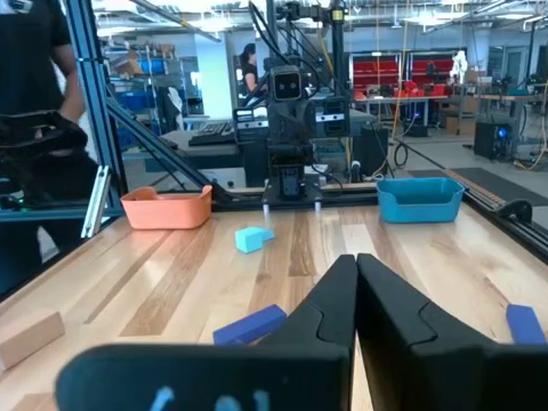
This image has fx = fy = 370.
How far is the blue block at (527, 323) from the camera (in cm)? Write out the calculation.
Actual size ~ 3.1 cm
Edge pixels: (510, 330), (538, 320)
Size in the image = sqrt((538 - 510)**2 + (330 - 320)**2) = 30 px
Depth = focal length * actual size / size in the image = 370 * 3.1 / 30 = 38.2 cm
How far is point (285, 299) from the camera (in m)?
0.455
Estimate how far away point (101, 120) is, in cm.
70.8
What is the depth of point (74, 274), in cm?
53.5
